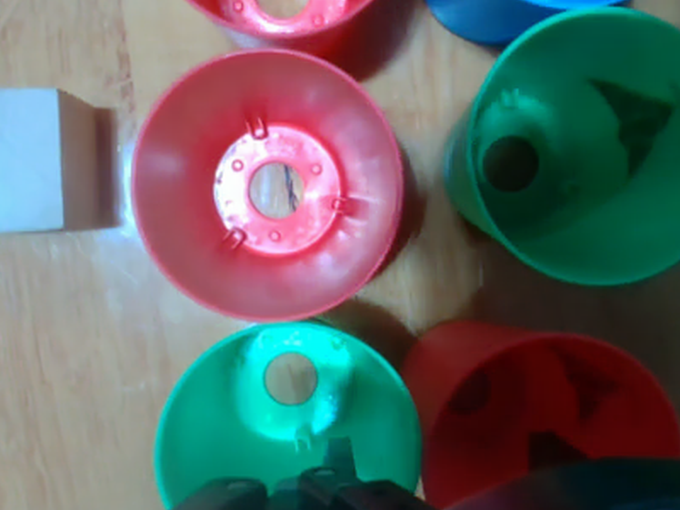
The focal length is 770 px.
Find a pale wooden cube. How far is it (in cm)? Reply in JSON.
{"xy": [4, 141], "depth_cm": 25.2}
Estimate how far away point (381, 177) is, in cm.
24.8
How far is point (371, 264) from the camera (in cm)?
22.3
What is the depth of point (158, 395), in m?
0.312
